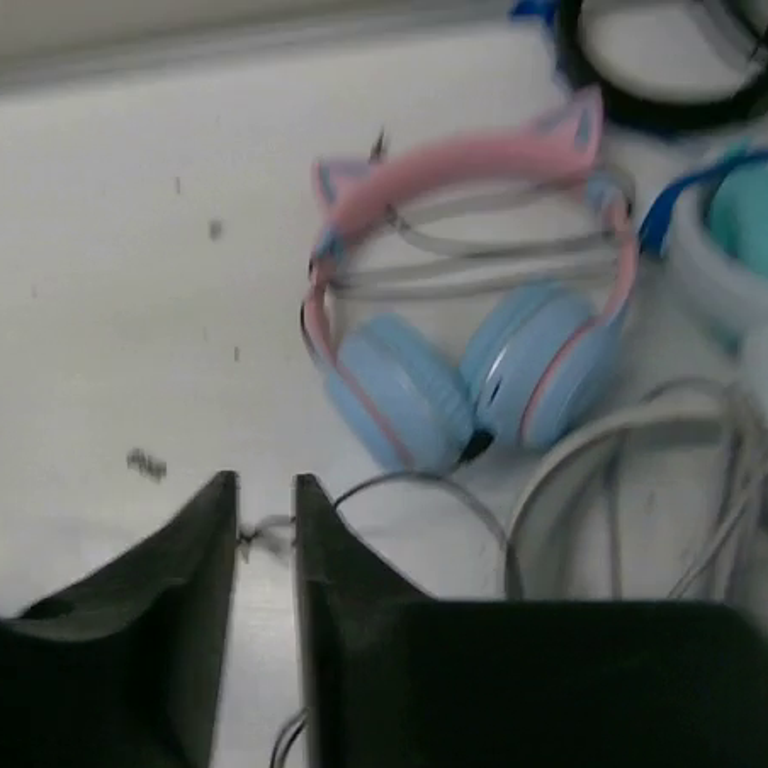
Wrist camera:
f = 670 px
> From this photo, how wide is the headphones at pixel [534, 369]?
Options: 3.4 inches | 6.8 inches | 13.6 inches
6.8 inches
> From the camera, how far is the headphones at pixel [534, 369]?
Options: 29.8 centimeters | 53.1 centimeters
29.8 centimeters
